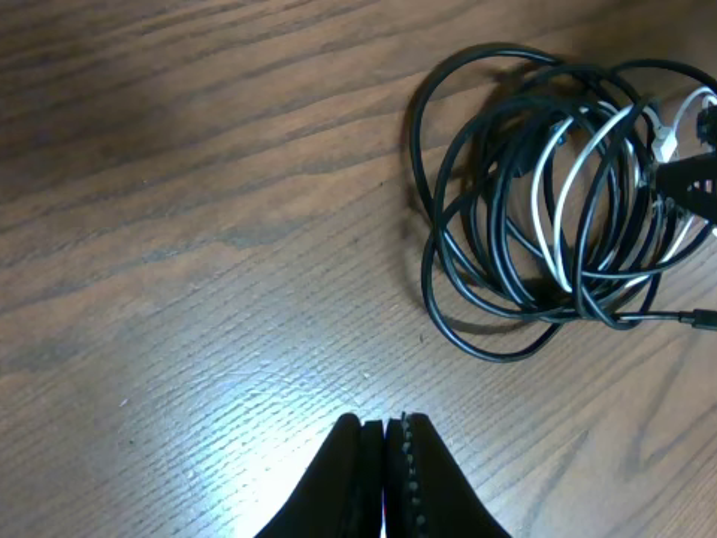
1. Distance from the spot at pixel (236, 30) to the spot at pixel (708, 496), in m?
about 0.404 m
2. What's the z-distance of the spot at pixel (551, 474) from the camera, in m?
about 0.265 m
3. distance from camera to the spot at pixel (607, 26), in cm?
about 26.0 cm
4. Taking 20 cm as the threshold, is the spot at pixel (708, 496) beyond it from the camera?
yes
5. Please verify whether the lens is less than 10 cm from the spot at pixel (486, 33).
no
